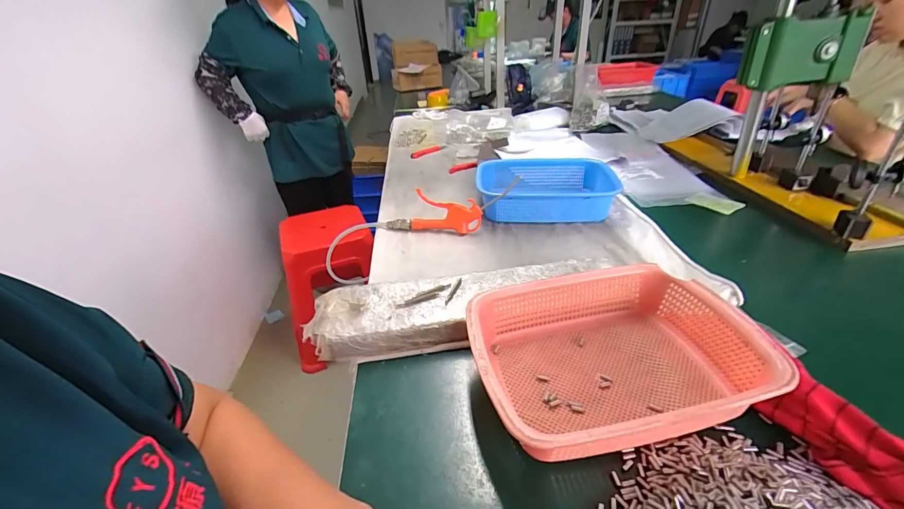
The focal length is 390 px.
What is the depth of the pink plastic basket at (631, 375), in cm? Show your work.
Edge pixels: (488, 396), (775, 339)
True size ~ 33.2 cm
Size in the image = sqrt((775 - 488)**2 + (396 - 339)**2) = 293 px
Distance from the camera = focal length * true size / size in the image = 390 * 33.2 / 293 = 44.2 cm
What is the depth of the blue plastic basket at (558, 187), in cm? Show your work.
Edge pixels: (475, 187), (623, 187)
True size ~ 32.3 cm
Size in the image = 623 - 475 = 148 px
Distance from the camera = focal length * true size / size in the image = 390 * 32.3 / 148 = 85.1 cm
